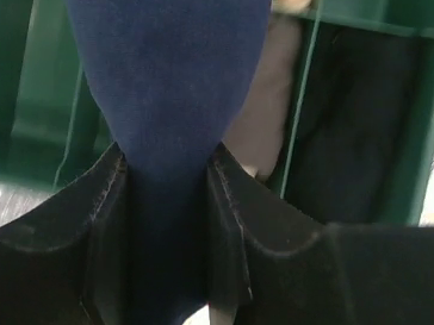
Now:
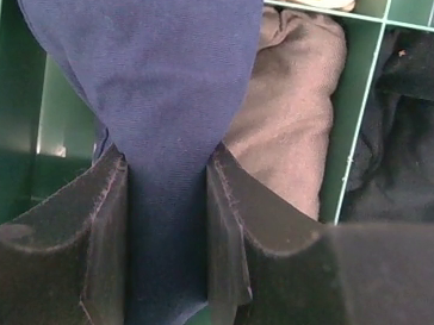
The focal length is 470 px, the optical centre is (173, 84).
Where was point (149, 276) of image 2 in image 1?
moved
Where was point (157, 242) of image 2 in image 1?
moved
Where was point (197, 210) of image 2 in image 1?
moved
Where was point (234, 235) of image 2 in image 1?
on the gripper
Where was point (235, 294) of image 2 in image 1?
on the gripper
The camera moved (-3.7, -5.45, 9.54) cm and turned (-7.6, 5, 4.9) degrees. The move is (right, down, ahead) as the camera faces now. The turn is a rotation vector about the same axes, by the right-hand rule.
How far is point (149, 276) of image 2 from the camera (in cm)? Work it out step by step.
Match in image 1: it moved, so can't triangulate
Depth by eye ~ 12.2 cm
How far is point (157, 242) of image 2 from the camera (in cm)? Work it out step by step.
Match in image 1: it moved, so can't triangulate
Depth by eye ~ 12.0 cm
